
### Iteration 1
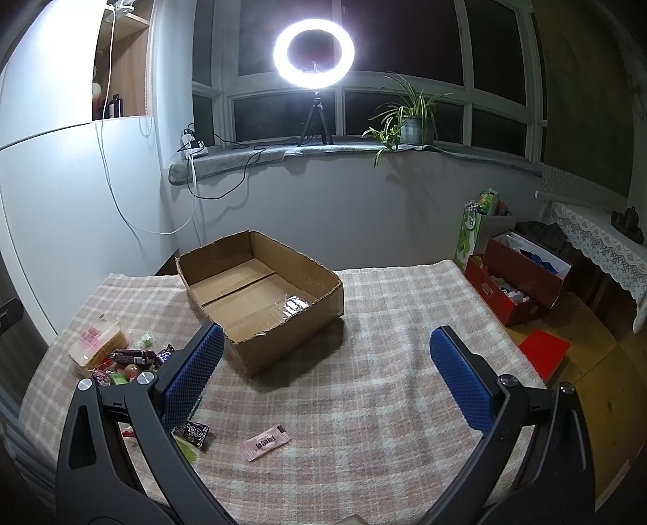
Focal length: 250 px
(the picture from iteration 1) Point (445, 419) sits 19.4 centimeters from the camera.

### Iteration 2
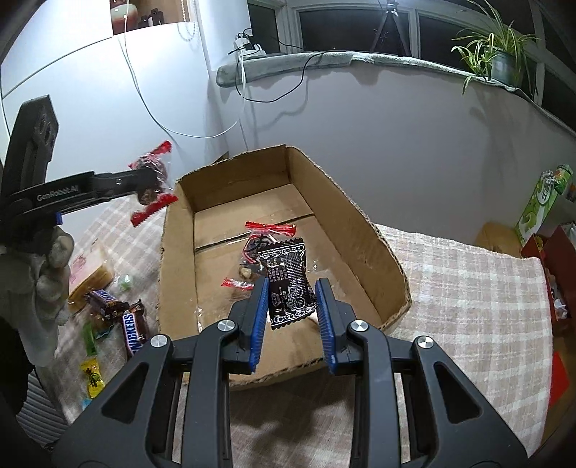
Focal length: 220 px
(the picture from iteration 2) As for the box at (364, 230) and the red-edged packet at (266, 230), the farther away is the red-edged packet.

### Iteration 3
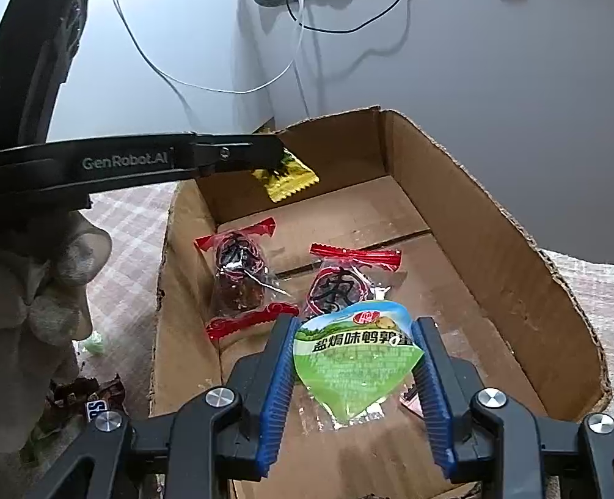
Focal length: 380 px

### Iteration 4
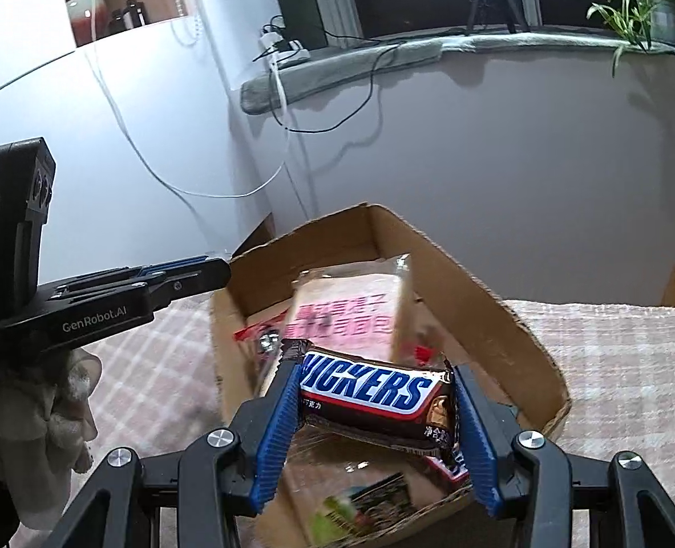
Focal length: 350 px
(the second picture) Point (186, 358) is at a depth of 6.2 centimeters.
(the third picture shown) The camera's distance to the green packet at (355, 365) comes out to 9.4 centimeters.
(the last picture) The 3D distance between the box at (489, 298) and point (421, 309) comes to 9.2 centimeters.
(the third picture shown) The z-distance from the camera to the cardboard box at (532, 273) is 14.8 centimeters.
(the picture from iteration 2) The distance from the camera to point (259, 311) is 8.8 centimeters.
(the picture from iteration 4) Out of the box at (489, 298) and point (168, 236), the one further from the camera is point (168, 236).
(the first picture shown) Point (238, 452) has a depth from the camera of 17.4 centimeters.
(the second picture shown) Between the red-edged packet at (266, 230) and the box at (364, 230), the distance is 10.0 centimeters.
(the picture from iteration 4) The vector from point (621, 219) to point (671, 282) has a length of 22.3 centimeters.
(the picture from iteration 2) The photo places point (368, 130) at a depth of 54.1 centimeters.
